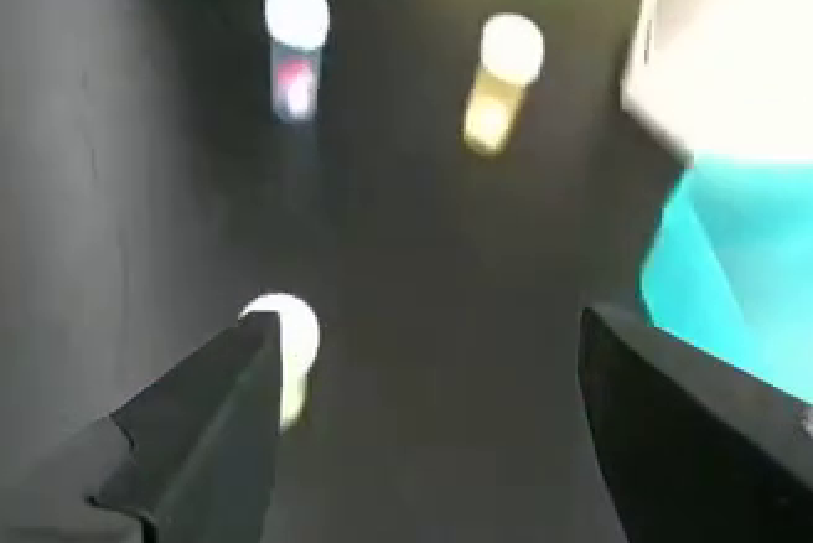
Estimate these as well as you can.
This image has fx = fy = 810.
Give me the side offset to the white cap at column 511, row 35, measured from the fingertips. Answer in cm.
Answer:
For the white cap at column 511, row 35: 4.9 centimeters right.
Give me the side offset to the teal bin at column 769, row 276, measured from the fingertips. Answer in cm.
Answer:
For the teal bin at column 769, row 276: 16.8 centimeters right.
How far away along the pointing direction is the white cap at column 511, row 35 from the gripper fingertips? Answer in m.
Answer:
About 0.255 meters along the axis.
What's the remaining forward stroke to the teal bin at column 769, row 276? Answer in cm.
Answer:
I'd say 23.4 centimeters.
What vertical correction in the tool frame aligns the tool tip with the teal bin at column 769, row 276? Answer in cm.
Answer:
It's 9.8 centimeters down in the gripper's frame.
